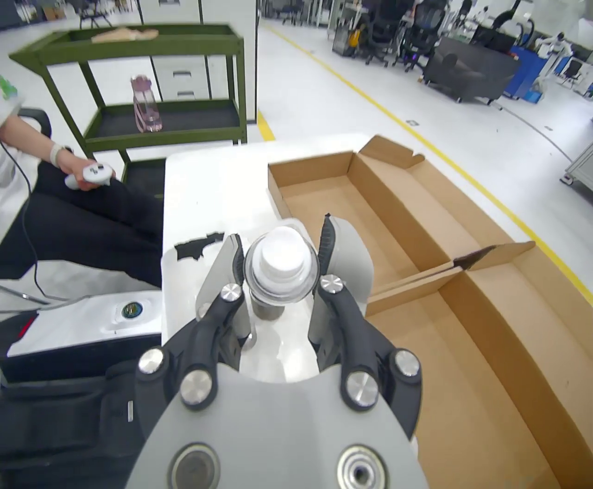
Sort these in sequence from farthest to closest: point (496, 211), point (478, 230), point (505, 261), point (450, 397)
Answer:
point (496, 211) > point (478, 230) > point (505, 261) > point (450, 397)

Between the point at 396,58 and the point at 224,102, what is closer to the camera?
the point at 224,102

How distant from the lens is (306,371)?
0.298 m

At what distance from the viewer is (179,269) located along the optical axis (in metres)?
0.312

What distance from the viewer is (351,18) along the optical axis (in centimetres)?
329.1

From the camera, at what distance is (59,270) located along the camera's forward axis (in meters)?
0.980

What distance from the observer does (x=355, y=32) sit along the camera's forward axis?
3.249 metres

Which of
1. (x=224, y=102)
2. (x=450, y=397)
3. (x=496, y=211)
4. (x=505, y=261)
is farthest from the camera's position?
(x=496, y=211)

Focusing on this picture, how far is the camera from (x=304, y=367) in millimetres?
301

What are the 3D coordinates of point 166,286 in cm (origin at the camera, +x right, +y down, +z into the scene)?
(-15.2, 6.2, 26.6)

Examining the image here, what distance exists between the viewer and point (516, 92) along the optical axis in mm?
2861

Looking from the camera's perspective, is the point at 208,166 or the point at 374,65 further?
the point at 374,65

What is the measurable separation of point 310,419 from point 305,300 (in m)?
0.314

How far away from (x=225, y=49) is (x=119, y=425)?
111.5cm

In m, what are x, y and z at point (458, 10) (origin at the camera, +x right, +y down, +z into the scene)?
(2.305, -3.087, 2.667)

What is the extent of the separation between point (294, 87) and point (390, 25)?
220.4 centimetres

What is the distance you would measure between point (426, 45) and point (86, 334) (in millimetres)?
4855

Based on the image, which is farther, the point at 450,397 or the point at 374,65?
the point at 374,65

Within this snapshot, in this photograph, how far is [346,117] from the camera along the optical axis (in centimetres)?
208.0

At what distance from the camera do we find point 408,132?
6.535 feet

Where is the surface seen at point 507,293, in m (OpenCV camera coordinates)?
(0.343, 0.092, 0.327)

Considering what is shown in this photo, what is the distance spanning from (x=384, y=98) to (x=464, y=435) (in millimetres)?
2993

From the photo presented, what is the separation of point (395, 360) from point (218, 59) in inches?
82.93
